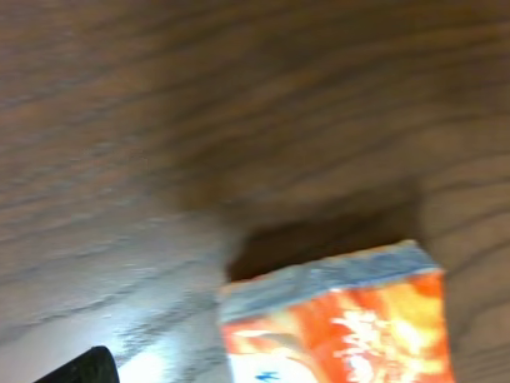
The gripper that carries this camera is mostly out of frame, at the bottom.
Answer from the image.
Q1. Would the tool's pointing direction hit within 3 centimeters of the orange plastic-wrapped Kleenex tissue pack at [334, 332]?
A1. Yes

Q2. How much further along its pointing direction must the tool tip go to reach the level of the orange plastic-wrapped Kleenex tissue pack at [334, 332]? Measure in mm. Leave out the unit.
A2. 27

